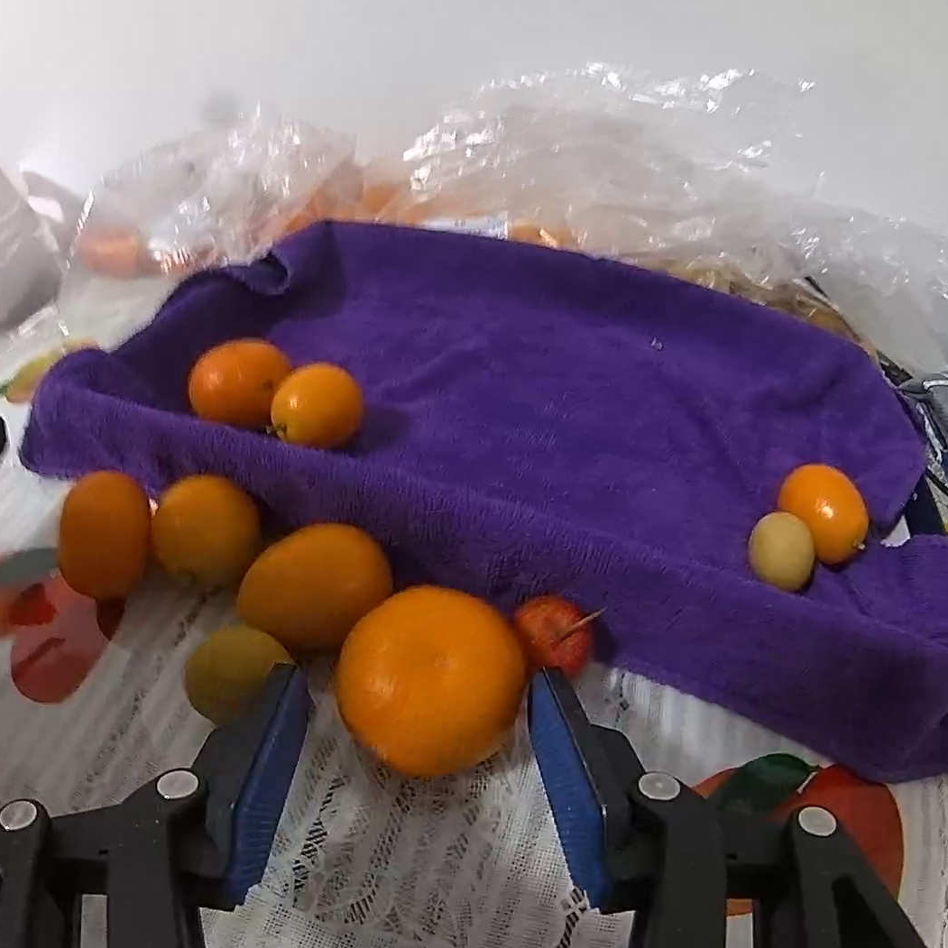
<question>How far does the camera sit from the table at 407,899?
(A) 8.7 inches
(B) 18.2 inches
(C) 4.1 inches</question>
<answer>(C) 4.1 inches</answer>
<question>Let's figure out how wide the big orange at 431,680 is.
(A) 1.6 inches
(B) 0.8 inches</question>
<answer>(A) 1.6 inches</answer>
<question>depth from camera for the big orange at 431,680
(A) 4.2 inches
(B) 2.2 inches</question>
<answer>(A) 4.2 inches</answer>
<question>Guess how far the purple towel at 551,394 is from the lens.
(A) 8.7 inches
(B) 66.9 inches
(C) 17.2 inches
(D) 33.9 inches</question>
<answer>(A) 8.7 inches</answer>
